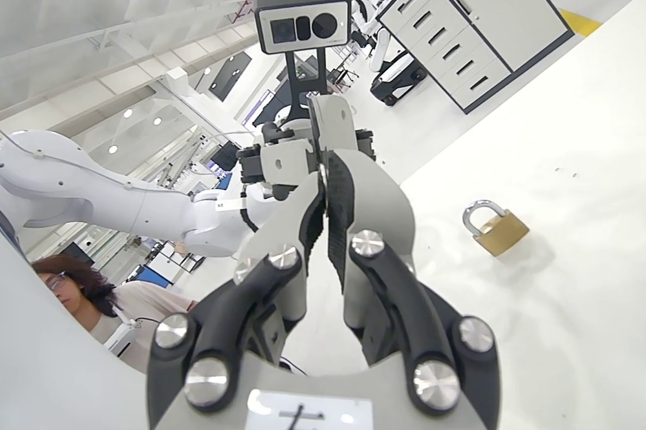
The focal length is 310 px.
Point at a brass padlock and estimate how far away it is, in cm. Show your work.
Pixel: (503, 231)
Endpoints: (478, 242), (506, 210)
Size in the image = √((506 − 478)² + (242 − 210)²) = 43 px
Actual size ≈ 4.2 cm
Depth = focal length × actual size ÷ size in the image = 310 × 4.2 ÷ 43 = 30.3 cm
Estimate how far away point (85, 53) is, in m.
3.984
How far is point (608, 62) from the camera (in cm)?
34.9
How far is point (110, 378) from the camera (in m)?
0.346
